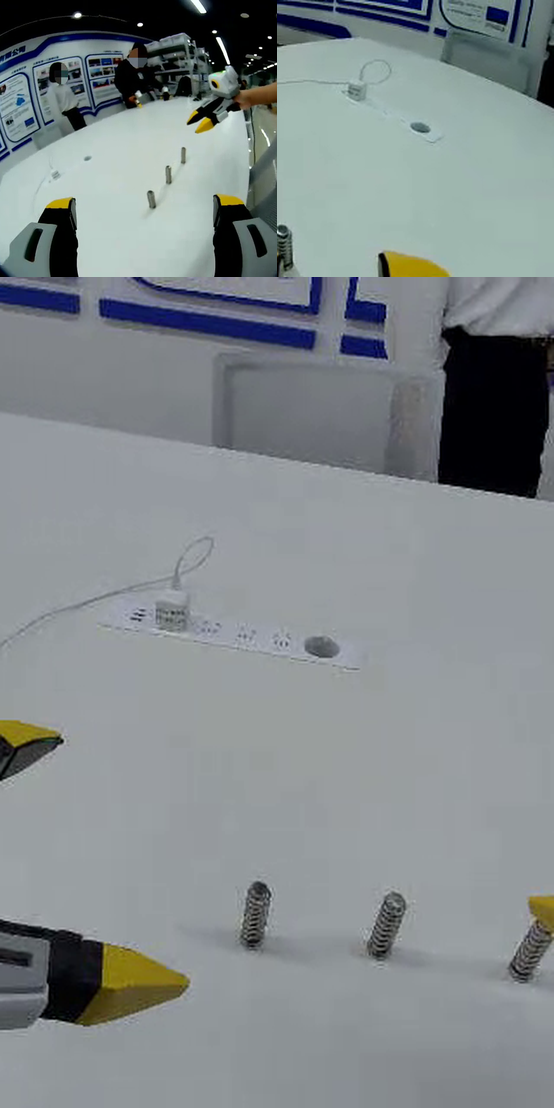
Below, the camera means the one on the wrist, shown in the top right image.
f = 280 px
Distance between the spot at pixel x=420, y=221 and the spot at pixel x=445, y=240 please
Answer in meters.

about 0.041 m

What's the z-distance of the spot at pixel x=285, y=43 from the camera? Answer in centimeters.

about 350.8 cm

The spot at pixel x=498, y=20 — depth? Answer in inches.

about 77.1 in

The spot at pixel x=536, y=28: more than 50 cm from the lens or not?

yes

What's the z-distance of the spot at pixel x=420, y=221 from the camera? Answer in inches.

about 13.3 in

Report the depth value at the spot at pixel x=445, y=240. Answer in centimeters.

about 31.8 cm

